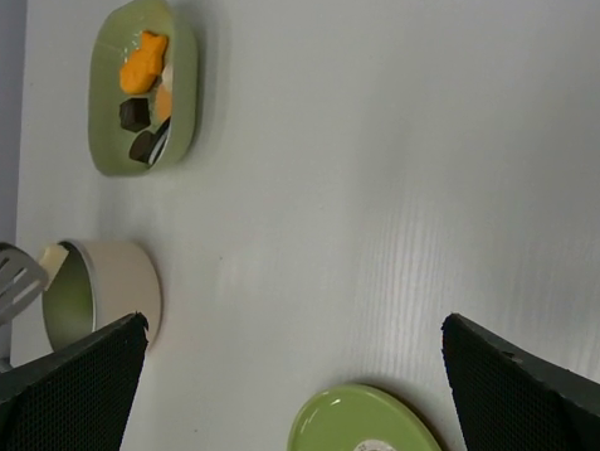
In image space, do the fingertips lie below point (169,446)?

no

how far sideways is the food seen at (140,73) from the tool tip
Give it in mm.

left: 138 millimetres

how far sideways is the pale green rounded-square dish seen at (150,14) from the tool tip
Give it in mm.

left: 121 millimetres

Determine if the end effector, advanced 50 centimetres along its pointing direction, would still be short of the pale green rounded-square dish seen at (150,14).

no

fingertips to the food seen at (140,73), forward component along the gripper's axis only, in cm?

31.7 centimetres

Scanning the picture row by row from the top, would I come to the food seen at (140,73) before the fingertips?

yes

